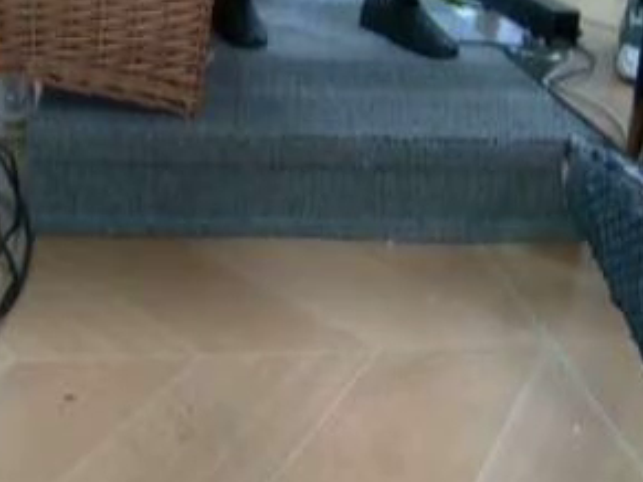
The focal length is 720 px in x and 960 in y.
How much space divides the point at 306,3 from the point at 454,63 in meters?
0.33

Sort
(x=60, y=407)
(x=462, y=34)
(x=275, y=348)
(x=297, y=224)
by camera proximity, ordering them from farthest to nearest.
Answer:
1. (x=462, y=34)
2. (x=297, y=224)
3. (x=275, y=348)
4. (x=60, y=407)

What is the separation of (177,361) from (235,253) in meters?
0.19

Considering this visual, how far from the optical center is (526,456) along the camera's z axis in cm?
74.5

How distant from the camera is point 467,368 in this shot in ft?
2.72

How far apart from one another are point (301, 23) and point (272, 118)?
15.02 inches

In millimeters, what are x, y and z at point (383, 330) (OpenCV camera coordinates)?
(66, 73, 855)

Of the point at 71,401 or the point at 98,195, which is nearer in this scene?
the point at 71,401

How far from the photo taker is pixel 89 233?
2.990 feet

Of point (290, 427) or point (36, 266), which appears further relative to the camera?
point (36, 266)

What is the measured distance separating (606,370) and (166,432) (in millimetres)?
482

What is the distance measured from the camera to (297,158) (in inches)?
36.91

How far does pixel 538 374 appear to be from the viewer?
0.84m

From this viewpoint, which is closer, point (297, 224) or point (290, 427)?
point (290, 427)

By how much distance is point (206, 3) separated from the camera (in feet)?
2.93

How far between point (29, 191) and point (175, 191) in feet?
0.62

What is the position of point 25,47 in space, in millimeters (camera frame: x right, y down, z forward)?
(-383, -188, 868)

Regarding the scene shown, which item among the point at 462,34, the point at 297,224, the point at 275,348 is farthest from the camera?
the point at 462,34

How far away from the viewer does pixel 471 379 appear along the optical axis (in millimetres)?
817

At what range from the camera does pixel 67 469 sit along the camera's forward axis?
631 mm

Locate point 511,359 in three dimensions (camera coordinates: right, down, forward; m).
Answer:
(0.201, 0.093, 0.854)

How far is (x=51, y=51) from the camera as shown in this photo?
87.5 cm

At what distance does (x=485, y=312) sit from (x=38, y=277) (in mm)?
534
